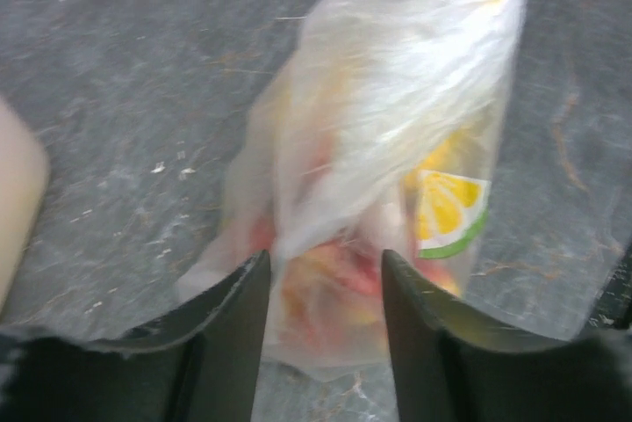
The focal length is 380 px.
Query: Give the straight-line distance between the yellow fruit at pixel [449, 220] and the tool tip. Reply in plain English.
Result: The yellow fruit at pixel [449, 220] is 10.4 cm away.
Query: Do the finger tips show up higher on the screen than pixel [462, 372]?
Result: Yes.
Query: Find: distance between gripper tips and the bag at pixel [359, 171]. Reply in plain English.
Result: roughly 5.1 cm
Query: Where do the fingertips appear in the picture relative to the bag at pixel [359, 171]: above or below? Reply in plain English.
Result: In the picture, the fingertips are below the bag at pixel [359, 171].
